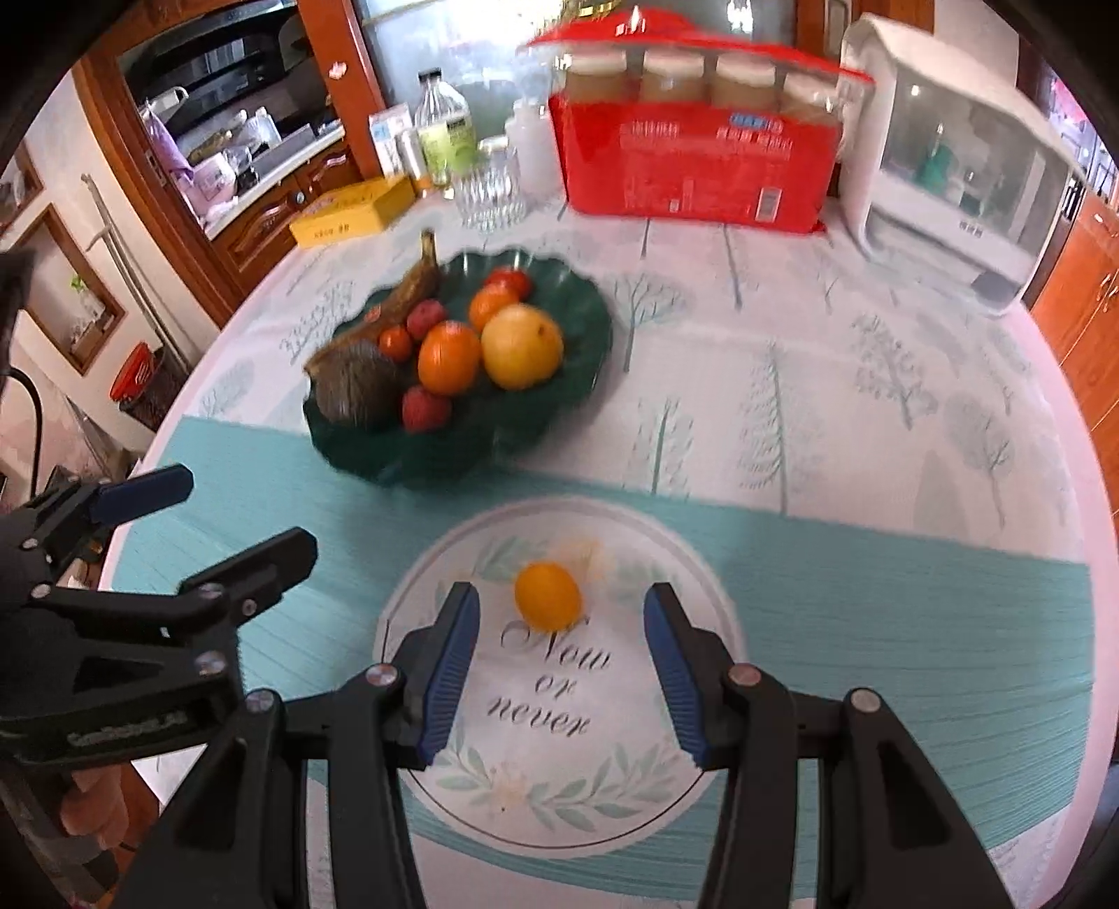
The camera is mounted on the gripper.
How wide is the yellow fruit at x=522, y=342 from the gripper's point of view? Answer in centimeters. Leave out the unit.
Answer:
5.2
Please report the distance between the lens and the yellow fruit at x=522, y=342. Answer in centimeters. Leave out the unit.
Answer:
25.1
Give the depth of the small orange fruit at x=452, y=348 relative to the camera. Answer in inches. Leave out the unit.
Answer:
9.7
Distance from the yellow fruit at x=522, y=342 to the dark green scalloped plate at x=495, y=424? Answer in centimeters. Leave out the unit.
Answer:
5.6
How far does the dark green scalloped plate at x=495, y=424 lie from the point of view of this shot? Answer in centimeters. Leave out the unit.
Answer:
27.2
